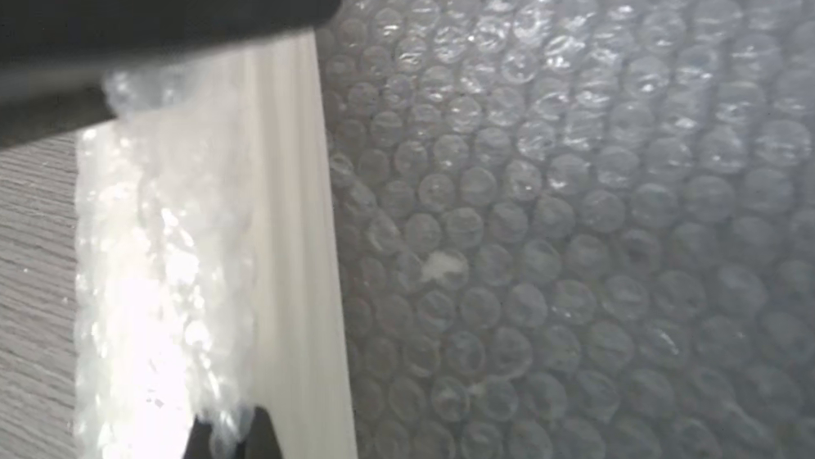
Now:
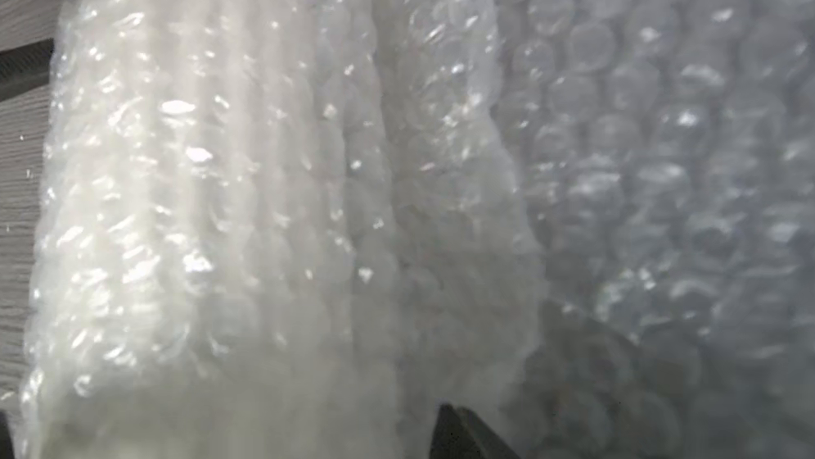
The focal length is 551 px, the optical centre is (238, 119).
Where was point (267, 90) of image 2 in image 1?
moved
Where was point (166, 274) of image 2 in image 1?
moved
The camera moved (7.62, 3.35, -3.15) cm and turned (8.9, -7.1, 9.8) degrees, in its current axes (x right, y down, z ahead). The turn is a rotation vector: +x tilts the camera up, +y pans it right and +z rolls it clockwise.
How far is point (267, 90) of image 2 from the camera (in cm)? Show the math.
In image 1: it moved, so can't triangulate
Estimated depth ~ 10.9 cm
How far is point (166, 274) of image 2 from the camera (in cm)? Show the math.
In image 1: it moved, so can't triangulate
Estimated depth ~ 9.4 cm
